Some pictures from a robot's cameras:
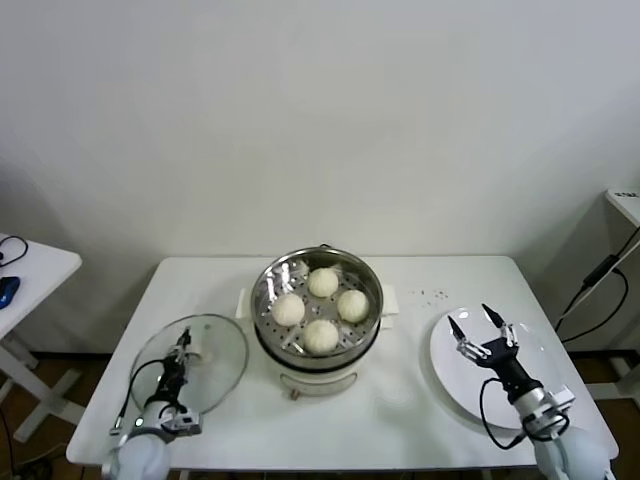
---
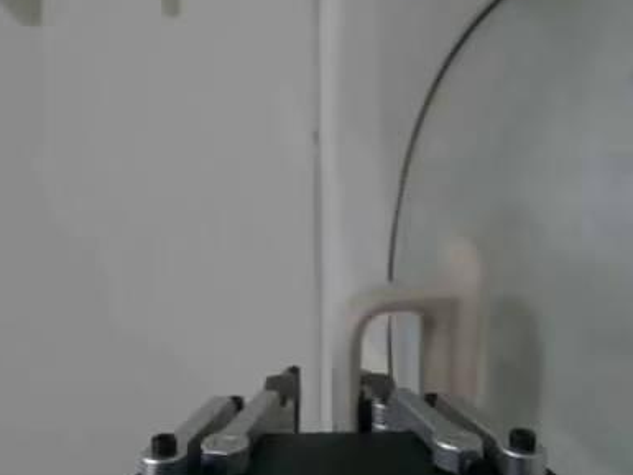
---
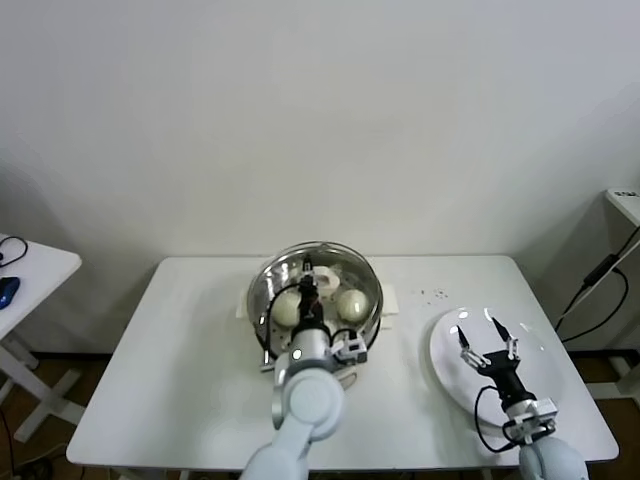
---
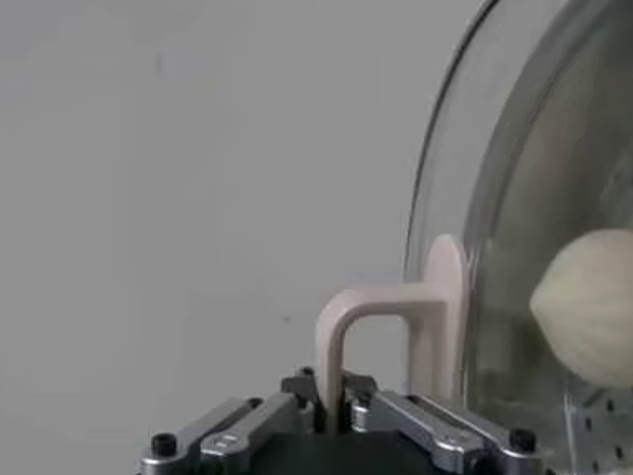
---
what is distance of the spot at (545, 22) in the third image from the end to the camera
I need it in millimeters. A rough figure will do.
188 mm.
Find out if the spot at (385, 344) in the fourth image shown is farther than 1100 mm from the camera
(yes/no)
No.
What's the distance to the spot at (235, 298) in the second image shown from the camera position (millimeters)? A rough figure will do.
547 mm.
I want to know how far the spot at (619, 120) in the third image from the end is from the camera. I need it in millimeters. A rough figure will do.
157 mm.
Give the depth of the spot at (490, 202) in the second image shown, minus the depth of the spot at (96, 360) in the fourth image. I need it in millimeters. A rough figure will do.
-276 mm.
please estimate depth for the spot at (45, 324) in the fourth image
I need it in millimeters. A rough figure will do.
502 mm.
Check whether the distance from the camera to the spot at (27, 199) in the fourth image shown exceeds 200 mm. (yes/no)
Yes.
